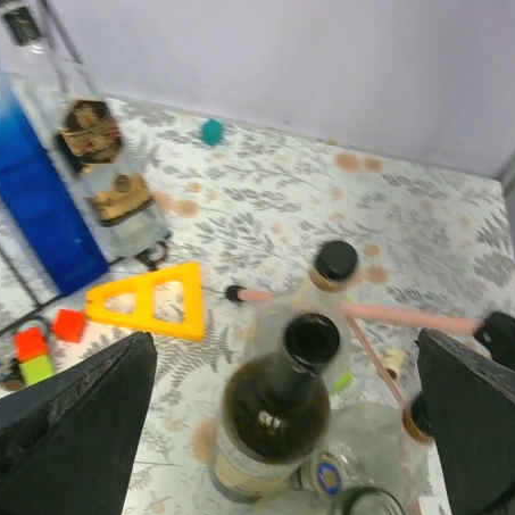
Of the bottle at pixel column 274, row 408 and the green block at pixel column 33, row 366, which one is closer to the gripper's fingertips? Answer in JSON.
Answer:
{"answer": "bottle"}
From the camera's view, does the yellow triangle at pixel column 184, row 273 sit to the right or to the left of the bottle at pixel column 274, row 408? Answer in JSON.
Answer:
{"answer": "left"}
Which lateral side of the fingertips, as seen in the photo, is the red block at pixel column 71, row 318 on? Answer in JSON.
Answer:
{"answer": "left"}
Which way in the image, up or down, should the robot move the red block at pixel column 71, row 318 to put it at the bottle at pixel column 274, row 408? Answer in JSON.
Answer:
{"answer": "down"}
Is the red block at pixel column 71, row 318 positioned nearer to the camera than the bottle at pixel column 274, row 408, or farther away from it? Answer with closer or farther. Answer in JSON.
Answer:
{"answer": "farther"}
